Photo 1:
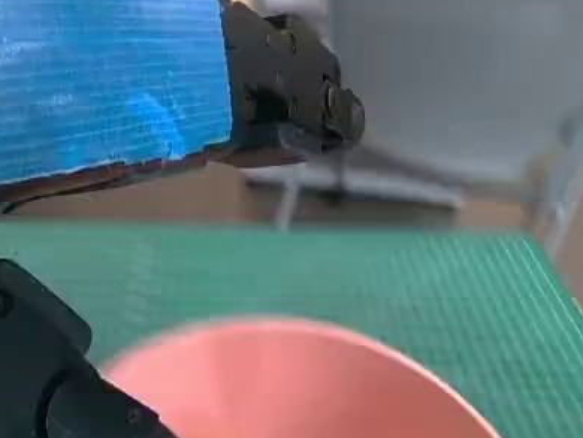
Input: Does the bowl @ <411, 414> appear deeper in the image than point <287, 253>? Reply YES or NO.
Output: NO
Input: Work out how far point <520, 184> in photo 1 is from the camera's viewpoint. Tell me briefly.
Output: Looks like 43.9 in.
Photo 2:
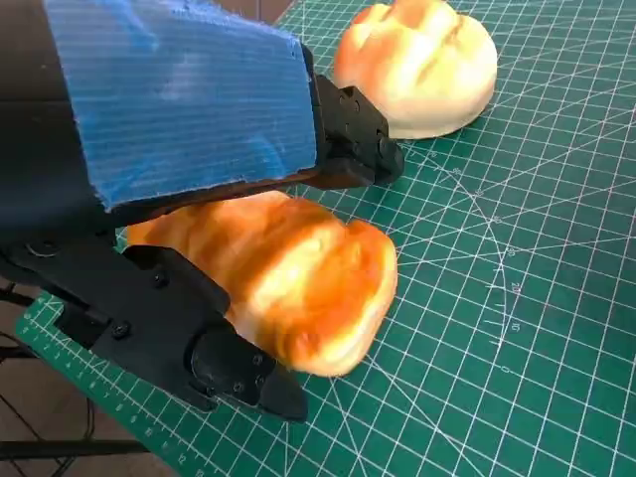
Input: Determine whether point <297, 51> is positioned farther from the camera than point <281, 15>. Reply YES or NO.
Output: NO
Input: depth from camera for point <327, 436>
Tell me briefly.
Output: About 5.5 in.
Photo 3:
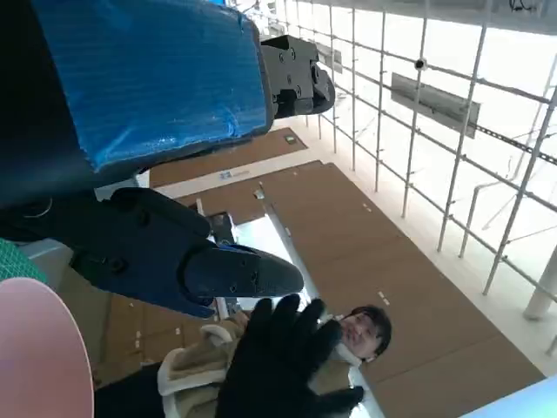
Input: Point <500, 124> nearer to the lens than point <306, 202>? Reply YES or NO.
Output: YES
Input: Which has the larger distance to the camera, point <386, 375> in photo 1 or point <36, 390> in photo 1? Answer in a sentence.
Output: Point <386, 375> in photo 1 is deeper.
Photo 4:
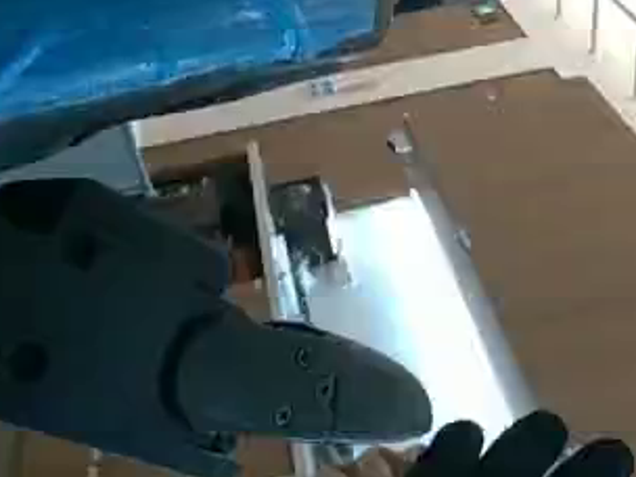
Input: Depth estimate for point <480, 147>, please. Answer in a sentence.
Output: The camera is 132.3 in from point <480, 147>.
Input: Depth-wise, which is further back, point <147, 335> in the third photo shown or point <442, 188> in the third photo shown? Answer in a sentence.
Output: Point <442, 188> in the third photo shown is more distant.
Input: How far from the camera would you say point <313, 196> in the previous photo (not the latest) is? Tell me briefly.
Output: Roughly 134.1 in.
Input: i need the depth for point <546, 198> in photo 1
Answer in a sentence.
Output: Its depth is about 44.1 in.
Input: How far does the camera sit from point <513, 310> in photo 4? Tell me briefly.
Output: Estimated at 105.0 in.
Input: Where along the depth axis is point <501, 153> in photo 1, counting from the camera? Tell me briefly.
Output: Maybe 42.6 in.
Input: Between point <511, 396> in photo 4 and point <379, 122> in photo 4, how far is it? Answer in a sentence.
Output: I'd say 62.7 in.
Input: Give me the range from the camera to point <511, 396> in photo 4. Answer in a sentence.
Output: That's 96.0 in.
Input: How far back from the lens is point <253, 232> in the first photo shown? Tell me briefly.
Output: Roughly 19.2 in.
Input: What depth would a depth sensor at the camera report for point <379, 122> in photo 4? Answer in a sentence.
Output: It's 143.5 in away.
